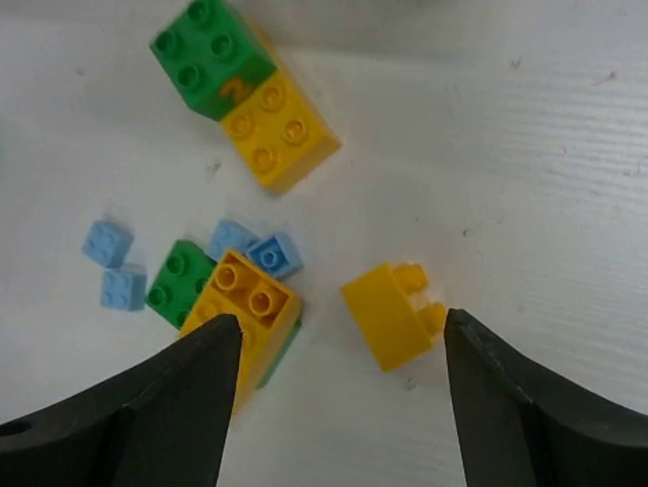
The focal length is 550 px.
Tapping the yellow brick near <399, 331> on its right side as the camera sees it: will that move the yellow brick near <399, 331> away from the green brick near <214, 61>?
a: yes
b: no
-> b
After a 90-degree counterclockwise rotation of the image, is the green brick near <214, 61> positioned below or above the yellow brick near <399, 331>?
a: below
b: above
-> a
